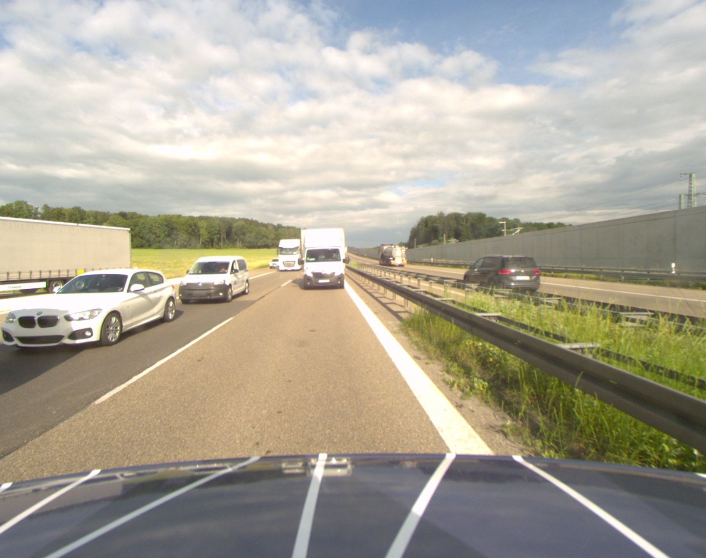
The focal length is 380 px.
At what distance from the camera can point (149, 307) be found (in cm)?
824

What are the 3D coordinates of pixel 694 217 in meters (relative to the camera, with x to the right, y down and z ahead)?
(22.91, -4.20, 27.45)

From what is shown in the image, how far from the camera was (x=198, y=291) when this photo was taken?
12891mm

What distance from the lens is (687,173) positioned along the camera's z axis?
1984 inches

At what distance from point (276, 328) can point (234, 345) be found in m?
1.85

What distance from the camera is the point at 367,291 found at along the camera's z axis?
1810cm

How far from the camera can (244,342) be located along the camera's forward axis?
25.1ft

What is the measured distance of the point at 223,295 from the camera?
43.6ft

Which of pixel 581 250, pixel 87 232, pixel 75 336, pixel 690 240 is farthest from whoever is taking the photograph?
pixel 581 250

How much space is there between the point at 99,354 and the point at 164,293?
8.93ft

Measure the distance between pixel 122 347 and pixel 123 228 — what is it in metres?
21.2

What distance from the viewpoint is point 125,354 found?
6.76 m

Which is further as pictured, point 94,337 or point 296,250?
point 296,250

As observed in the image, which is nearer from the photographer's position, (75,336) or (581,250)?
(75,336)

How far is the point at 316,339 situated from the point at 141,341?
12.2 ft

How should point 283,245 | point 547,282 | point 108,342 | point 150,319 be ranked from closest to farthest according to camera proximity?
point 108,342, point 150,319, point 547,282, point 283,245

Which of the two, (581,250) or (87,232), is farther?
(581,250)

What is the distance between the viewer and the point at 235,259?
15.5 m

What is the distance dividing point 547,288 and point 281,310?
843 centimetres

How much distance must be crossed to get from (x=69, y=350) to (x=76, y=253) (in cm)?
1929

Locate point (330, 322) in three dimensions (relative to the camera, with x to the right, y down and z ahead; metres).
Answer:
(-0.65, 1.11, 9.85)

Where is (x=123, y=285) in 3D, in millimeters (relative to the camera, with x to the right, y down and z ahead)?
(-5885, 164, 9187)

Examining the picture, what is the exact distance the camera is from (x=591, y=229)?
37413 mm
